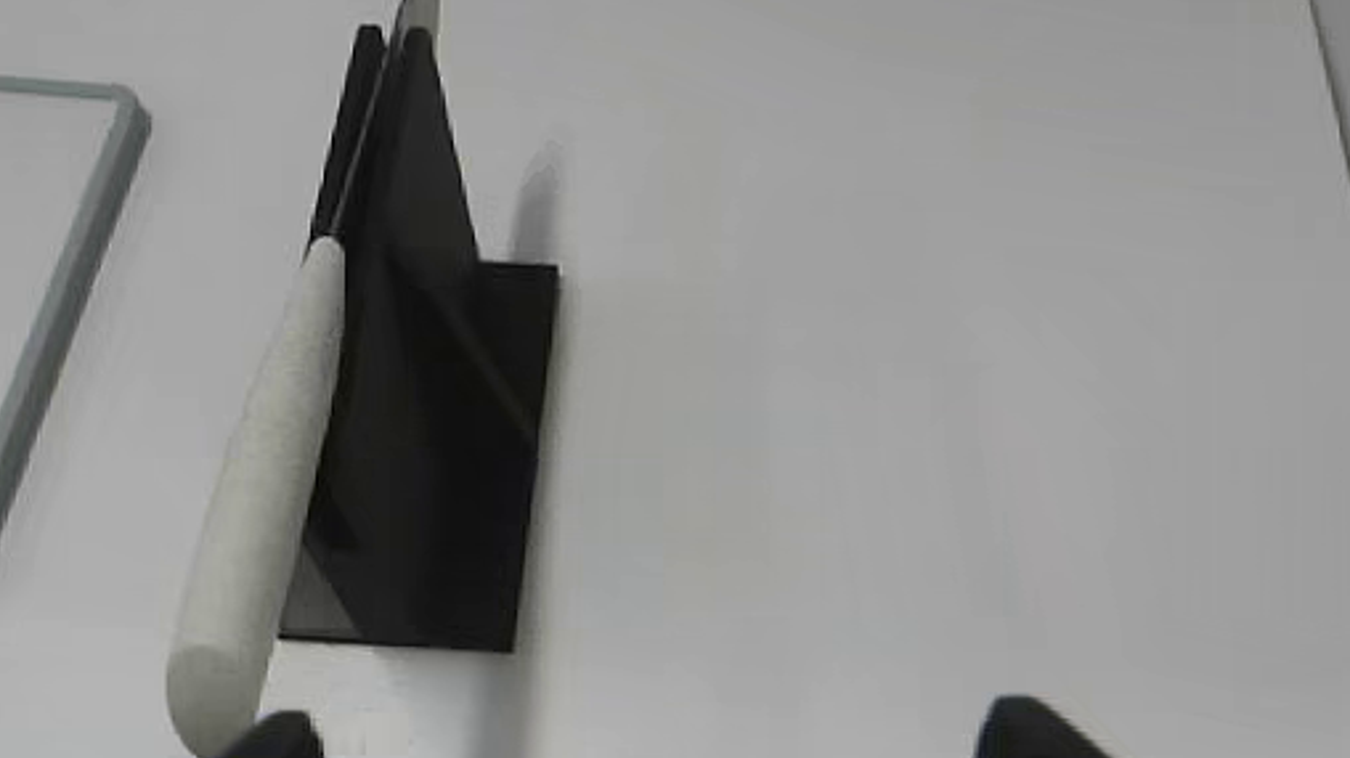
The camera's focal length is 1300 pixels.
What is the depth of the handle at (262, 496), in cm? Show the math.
Physical size ≈ 1.9 cm
Edge pixels: (218, 485), (305, 507)
Size in pixels = √((305 − 218)² + (507 − 485)²) = 90 px
Depth = focal length × physical size / size in pixels = 1300 × 1.9 / 90 = 27.4 cm
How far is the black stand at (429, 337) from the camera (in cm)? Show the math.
Physical size ≈ 16.9 cm
Edge pixels: (403, 645), (448, 127)
Size in pixels = √((448 − 403)² + (645 − 127)²) = 520 px
Depth = focal length × physical size / size in pixels = 1300 × 16.9 / 520 = 42.2 cm
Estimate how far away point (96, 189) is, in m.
0.507
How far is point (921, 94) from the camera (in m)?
0.540
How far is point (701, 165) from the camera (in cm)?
52.2
